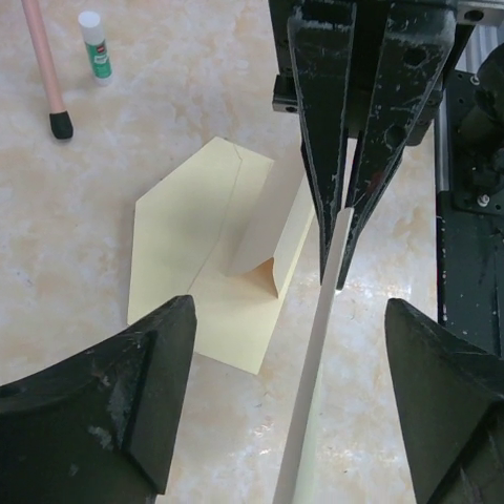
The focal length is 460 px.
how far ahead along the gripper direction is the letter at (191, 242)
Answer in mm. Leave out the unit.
215
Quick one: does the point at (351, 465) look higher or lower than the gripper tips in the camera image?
Lower
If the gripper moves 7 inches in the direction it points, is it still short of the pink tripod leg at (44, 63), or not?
Yes
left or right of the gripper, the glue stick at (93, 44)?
left
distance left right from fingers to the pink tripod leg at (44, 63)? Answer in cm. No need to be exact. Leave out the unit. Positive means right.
-23
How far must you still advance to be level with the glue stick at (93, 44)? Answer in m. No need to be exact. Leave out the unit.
0.35
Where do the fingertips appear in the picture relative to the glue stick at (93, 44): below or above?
Below
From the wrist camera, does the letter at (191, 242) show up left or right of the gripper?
left
